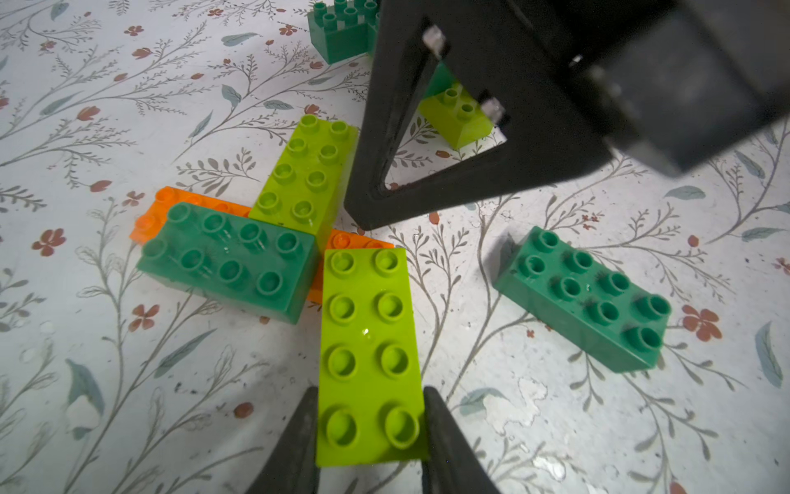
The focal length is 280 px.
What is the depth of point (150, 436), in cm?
11.3
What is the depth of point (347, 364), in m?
0.084
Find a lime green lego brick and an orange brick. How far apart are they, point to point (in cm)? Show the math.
Lime green lego brick: at (371, 405), depth ≈ 7.9 cm
Orange brick: at (341, 241), depth ≈ 12.9 cm
Offset across the image ≈ 4.7 cm
Depth offset = 12.9 - 7.9 = 5.0 cm
Total distance = sqrt(offset across the image^2 + depth offset^2) = sqrt(4.7^2 + 5.0^2) = 6.9 cm
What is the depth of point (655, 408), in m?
0.117
